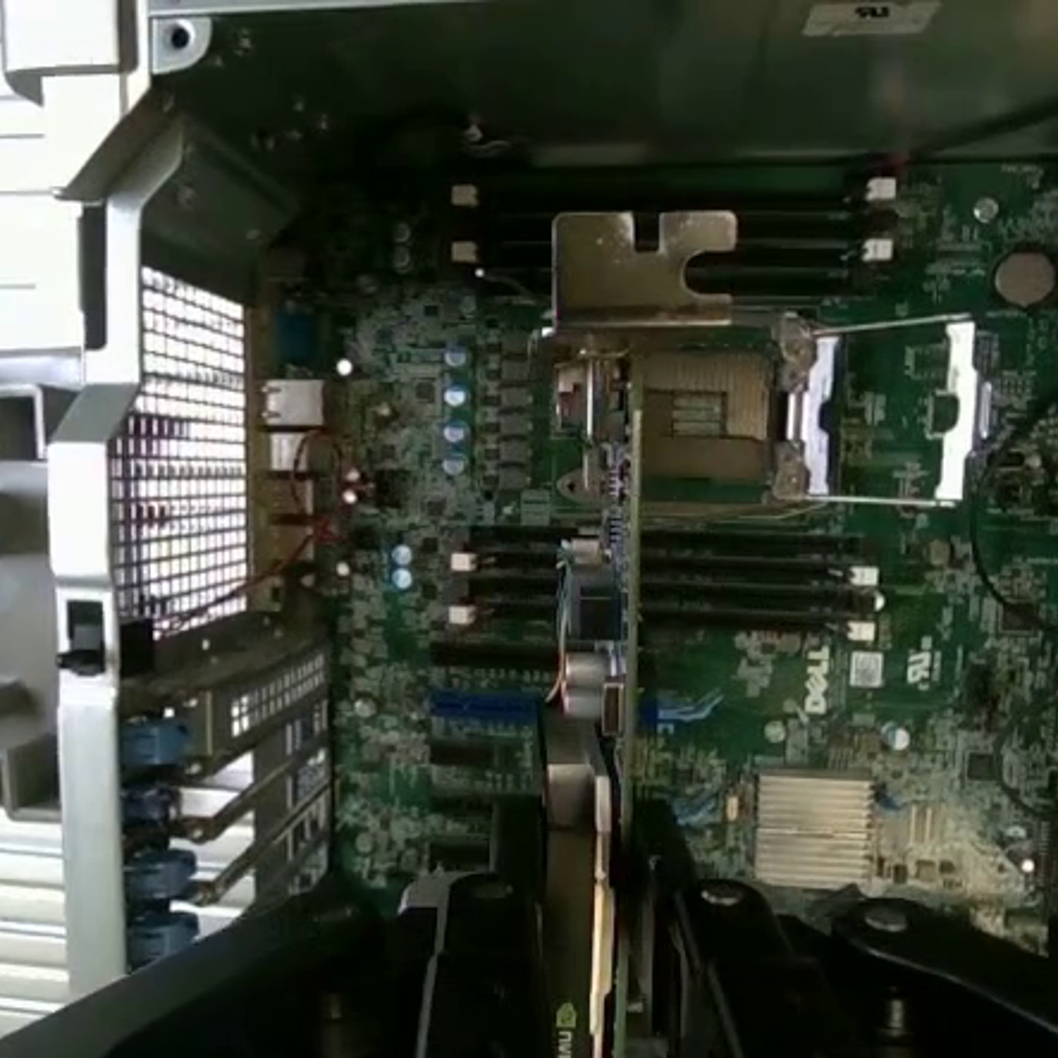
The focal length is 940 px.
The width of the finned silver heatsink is 4 centimeters.
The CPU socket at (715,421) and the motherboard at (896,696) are 12 centimeters apart.
